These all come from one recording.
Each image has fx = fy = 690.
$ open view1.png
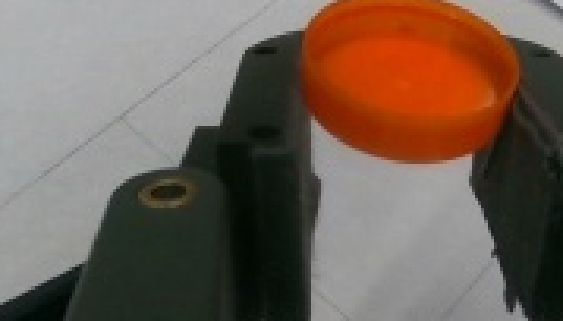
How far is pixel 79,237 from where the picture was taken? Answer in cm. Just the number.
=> 15.8
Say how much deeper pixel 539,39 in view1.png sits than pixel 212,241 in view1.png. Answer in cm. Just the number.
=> 11.4
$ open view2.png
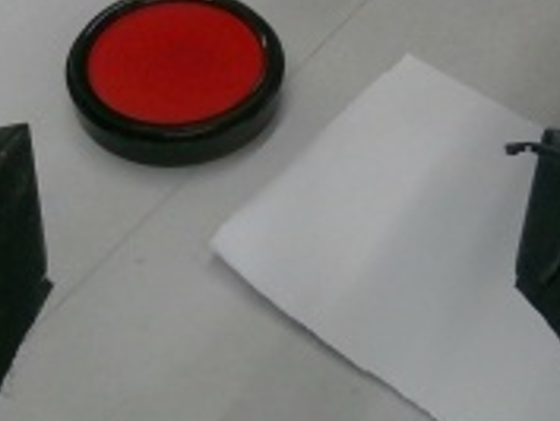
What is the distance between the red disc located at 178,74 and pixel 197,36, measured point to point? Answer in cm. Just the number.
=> 1.8
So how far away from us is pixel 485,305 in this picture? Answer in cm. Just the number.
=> 18.7
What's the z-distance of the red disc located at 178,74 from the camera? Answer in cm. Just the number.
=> 21.5
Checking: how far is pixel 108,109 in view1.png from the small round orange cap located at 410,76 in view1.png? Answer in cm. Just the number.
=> 11.4
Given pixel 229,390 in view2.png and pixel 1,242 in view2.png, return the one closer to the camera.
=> pixel 1,242 in view2.png
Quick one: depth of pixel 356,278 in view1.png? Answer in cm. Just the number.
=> 14.8
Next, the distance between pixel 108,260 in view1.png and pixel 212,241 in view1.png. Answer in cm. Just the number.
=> 1.0
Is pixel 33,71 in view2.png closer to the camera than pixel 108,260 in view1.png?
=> No
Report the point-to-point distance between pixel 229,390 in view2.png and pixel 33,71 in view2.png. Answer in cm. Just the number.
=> 13.1
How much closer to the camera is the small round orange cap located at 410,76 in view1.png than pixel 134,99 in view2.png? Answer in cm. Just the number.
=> 12.8
